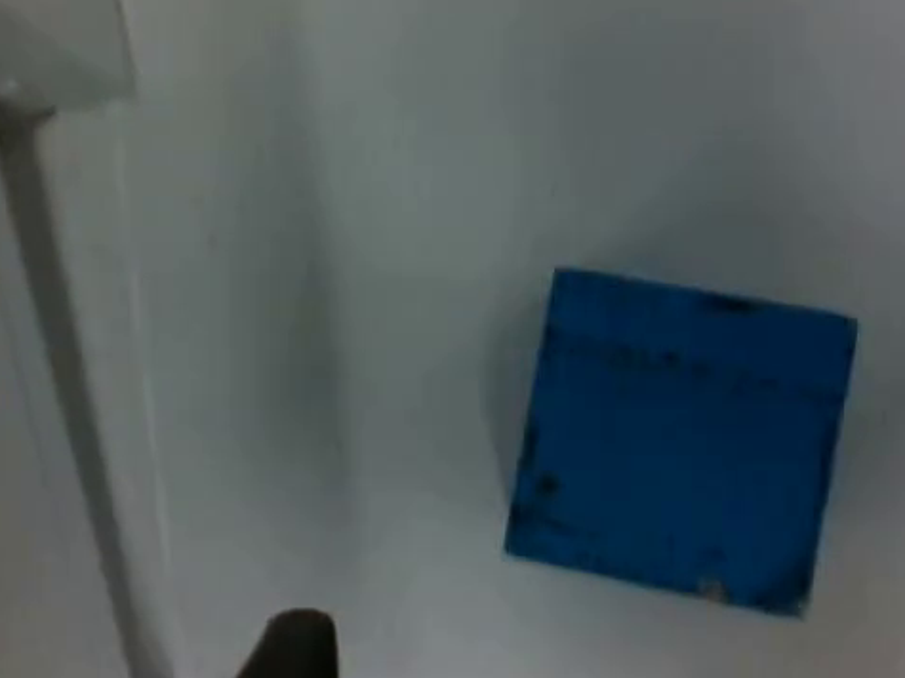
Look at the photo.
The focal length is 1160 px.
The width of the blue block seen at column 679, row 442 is 50mm.
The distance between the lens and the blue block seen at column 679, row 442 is 195mm.
